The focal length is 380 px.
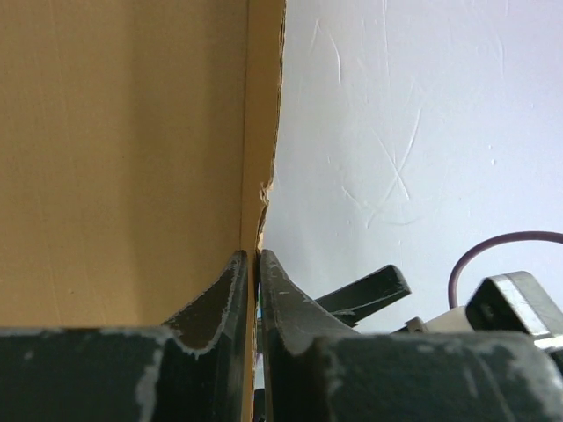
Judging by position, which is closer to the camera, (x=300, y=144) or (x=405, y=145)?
(x=405, y=145)

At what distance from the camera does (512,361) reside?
0.033 m

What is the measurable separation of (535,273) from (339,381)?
646mm

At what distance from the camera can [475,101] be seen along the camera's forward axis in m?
0.535

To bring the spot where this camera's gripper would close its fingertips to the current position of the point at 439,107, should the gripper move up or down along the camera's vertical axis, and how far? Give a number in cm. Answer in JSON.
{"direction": "up", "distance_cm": 16.5}

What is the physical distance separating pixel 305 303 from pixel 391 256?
0.572 meters

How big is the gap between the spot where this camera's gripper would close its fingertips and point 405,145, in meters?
0.489

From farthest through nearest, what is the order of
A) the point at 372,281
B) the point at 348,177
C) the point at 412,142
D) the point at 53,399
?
the point at 348,177
the point at 412,142
the point at 372,281
the point at 53,399

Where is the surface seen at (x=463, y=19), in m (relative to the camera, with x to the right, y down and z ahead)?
(0.239, -0.252, 0.514)

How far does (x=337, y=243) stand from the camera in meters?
0.662

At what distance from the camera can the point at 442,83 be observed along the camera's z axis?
21.37 inches

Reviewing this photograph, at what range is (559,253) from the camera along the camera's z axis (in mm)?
549

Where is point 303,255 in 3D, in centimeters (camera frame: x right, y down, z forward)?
(3.8, 8.0, 69.0)

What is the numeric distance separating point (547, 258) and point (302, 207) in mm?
364

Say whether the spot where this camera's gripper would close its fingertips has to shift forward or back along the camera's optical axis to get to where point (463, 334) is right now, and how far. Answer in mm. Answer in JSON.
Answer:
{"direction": "back", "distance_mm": 114}

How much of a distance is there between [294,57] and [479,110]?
28.0 cm

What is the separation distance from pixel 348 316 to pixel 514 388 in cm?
22.1

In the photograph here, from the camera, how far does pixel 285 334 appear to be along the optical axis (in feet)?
0.240

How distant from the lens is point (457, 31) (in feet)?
1.704

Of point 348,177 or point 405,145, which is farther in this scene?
point 348,177

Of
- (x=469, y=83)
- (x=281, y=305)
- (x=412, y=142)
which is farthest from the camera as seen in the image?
(x=412, y=142)

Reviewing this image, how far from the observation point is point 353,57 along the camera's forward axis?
573 millimetres

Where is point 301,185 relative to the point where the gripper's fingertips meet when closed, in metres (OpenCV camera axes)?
(0.044, -0.063, 0.507)

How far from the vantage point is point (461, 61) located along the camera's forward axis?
0.528m

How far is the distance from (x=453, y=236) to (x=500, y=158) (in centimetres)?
13.0

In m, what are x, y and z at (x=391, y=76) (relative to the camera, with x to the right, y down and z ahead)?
(0.159, -0.196, 0.562)

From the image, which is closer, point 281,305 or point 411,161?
point 281,305
